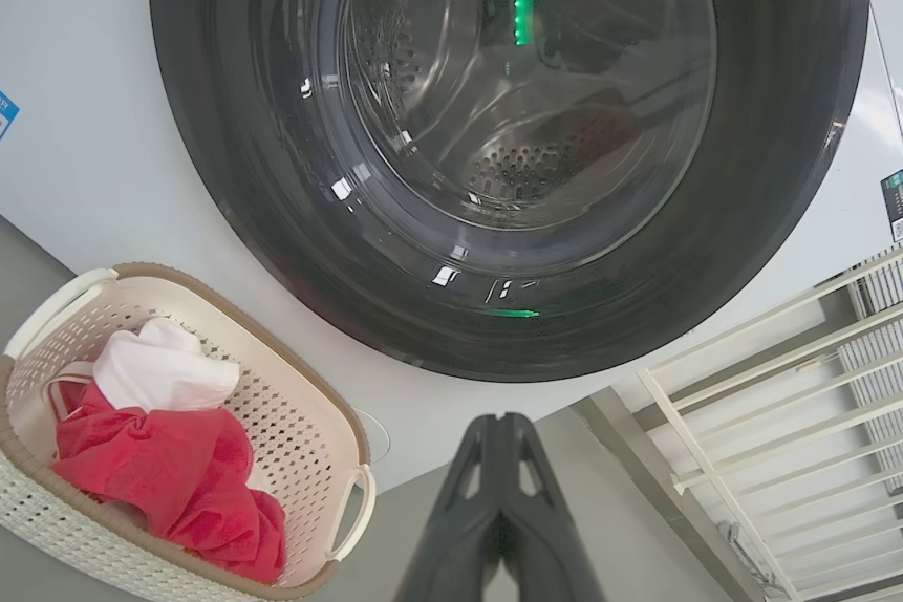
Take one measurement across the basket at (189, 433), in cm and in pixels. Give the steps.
Physical size ≈ 24.5 cm
Edges: (94, 576), (260, 327)
Size in pixels = sqrt((260 - 94)^2 + (576 - 327)^2) = 299 px
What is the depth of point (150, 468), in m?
0.378
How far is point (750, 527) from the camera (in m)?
2.162
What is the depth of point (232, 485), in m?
0.469
